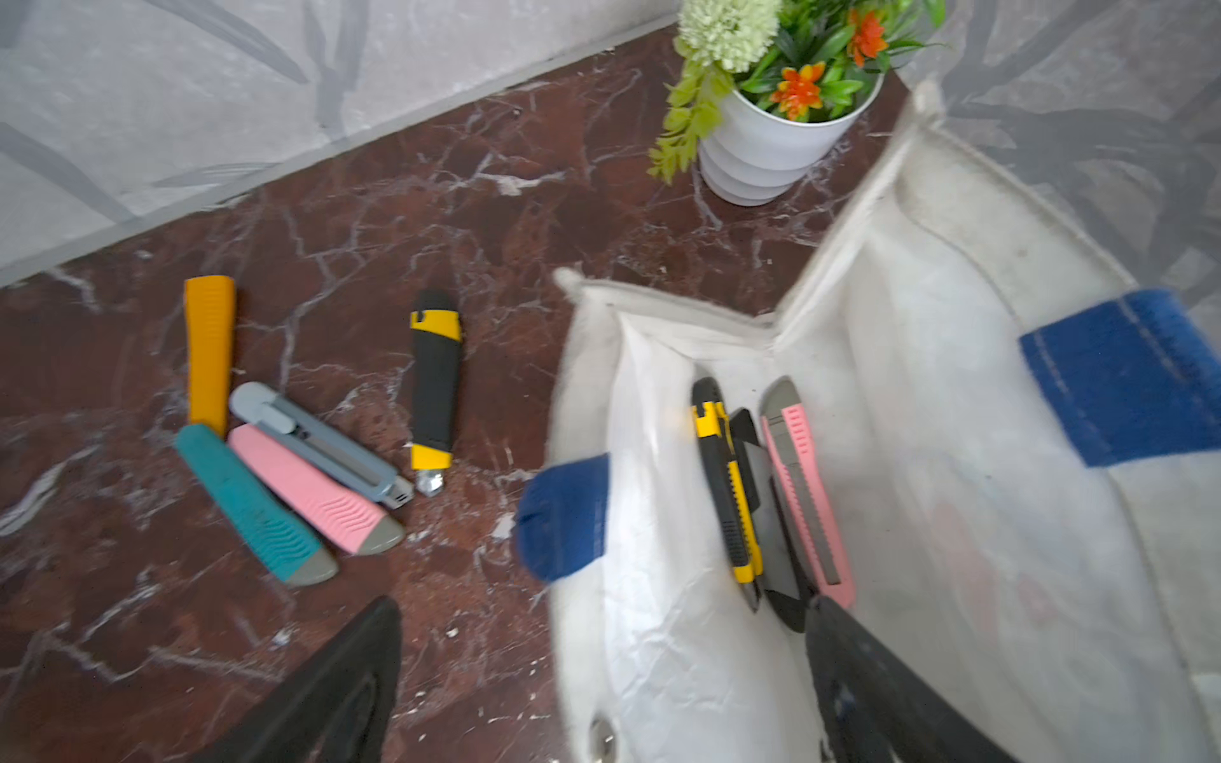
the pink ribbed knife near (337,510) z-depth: 323 mm
